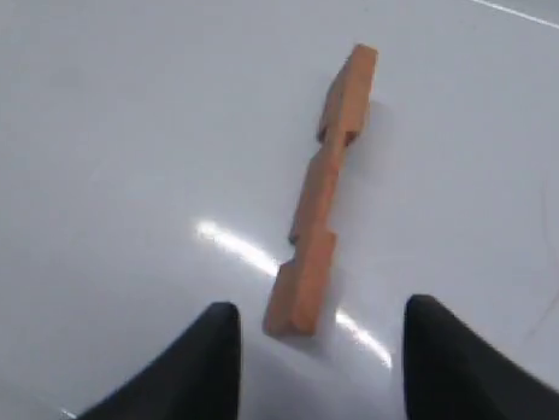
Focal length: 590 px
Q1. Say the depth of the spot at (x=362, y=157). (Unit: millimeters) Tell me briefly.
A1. The spot at (x=362, y=157) has a depth from the camera of 170 mm.

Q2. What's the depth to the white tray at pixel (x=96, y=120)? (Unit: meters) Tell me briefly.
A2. The white tray at pixel (x=96, y=120) has a depth from the camera of 0.188 m.

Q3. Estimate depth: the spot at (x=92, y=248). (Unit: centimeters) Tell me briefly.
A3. Relative to the camera, the spot at (x=92, y=248) sits at a depth of 17.3 cm.

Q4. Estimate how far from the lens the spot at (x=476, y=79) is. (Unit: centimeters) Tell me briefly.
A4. The camera sees the spot at (x=476, y=79) at a depth of 17.4 cm.

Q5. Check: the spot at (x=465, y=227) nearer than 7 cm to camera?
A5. no

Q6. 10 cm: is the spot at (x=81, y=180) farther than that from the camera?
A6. yes

